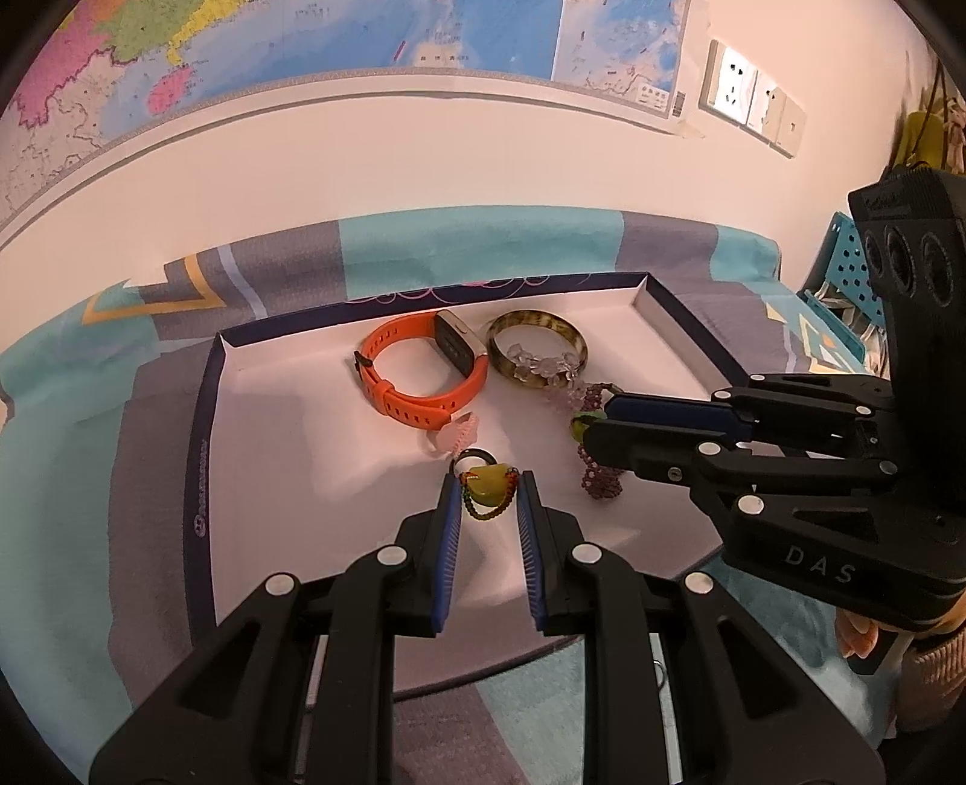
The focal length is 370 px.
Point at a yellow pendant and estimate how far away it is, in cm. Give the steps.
Location: (484, 483)
Opposite edges: (465, 485), (508, 485)
Size in pixels = 508 - 465 = 43 px
True size ~ 1.4 cm
Distance from the camera = focal length * true size / size in pixels = 370 * 1.4 / 43 = 12.0 cm
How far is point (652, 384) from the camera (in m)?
0.218
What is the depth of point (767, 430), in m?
0.115
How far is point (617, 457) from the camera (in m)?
0.125
